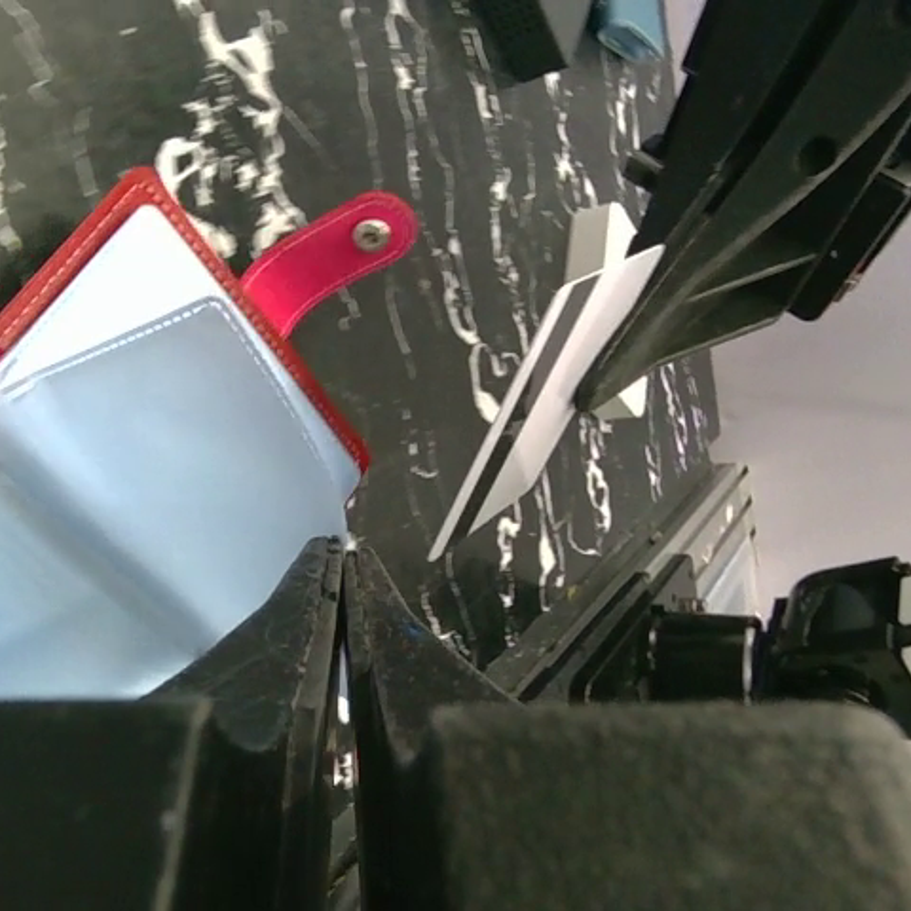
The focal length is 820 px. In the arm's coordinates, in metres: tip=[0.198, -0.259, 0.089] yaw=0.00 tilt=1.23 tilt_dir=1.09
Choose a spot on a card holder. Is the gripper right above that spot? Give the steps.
Card holder: pixel (97, 513)
Where the gripper would land: (153, 559)
Offset right in the image ~ -0.014 m
Offset up in the image ~ 0.009 m
Image right, in the arm's axes = (cos(yaw), sin(yaw)) = (cos(0.00), sin(0.00)) = (1.000, 0.000)
Image up, in the arm's axes = (-sin(yaw), cos(yaw)) = (0.000, 1.000)
Move = offset right * image right + offset up * image up = -0.014 * (1.000, 0.000) + 0.009 * (0.000, 1.000) = (-0.014, 0.009) m
New position = tip + move = (0.198, -0.259) + (-0.014, 0.009) = (0.184, -0.250) m
Length of the move = sqrt((-0.014)**2 + 0.009**2) = 0.017 m
Lined up (within 0.02 m)? 0.017 < 0.02, so yes
